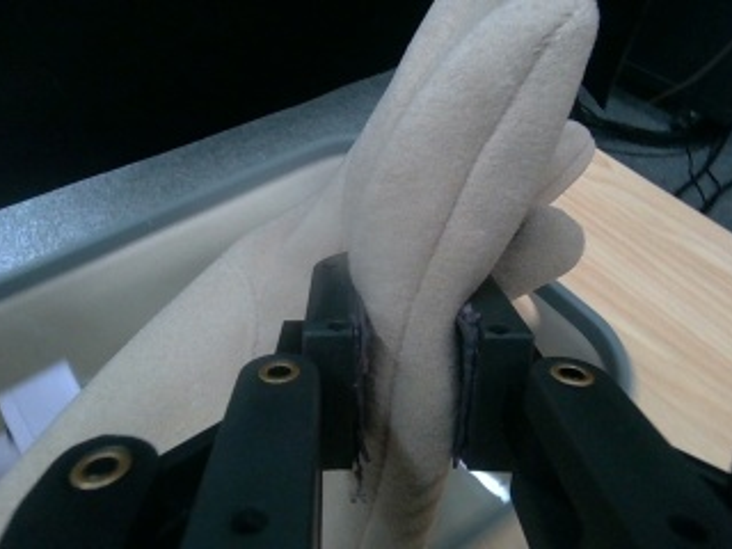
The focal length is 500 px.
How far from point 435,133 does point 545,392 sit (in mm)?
42

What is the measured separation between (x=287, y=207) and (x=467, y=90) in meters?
0.208

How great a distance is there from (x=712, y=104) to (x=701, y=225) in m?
1.228

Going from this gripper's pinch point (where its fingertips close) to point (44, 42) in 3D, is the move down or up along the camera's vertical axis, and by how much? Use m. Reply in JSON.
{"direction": "up", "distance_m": 0.405}

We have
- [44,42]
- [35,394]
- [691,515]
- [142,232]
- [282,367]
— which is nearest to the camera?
[691,515]

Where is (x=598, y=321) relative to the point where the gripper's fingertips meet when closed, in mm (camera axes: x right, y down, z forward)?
(84, 12, 81)

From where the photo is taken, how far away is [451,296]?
0.084 metres

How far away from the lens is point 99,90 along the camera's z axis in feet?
3.088

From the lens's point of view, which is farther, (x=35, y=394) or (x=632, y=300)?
(x=632, y=300)

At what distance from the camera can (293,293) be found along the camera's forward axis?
0.126 m

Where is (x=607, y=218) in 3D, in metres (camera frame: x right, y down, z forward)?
(0.167, -0.039, 0.350)

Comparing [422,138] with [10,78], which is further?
[10,78]

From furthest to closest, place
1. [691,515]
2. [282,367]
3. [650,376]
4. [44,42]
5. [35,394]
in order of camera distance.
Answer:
[44,42]
[650,376]
[35,394]
[282,367]
[691,515]

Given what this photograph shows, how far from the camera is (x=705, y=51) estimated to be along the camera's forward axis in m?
1.239

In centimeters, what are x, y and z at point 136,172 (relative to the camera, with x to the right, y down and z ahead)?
(-54.1, -23.9, 114.4)

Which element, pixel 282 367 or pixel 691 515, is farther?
pixel 282 367

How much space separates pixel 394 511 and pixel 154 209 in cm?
19.9

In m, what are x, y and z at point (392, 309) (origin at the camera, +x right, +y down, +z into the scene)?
(0.004, 0.006, 0.086)

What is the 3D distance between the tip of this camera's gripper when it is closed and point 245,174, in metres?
0.166

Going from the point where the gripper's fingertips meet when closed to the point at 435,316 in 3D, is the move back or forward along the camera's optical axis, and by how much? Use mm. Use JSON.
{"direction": "back", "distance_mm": 28}

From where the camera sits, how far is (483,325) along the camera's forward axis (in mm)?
77

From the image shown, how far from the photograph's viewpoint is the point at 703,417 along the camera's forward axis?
0.260 m

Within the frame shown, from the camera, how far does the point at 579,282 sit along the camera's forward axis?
0.315 metres

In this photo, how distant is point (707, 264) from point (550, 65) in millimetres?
314

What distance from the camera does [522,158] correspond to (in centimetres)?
7.9

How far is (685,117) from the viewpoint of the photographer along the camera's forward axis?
1.367 metres
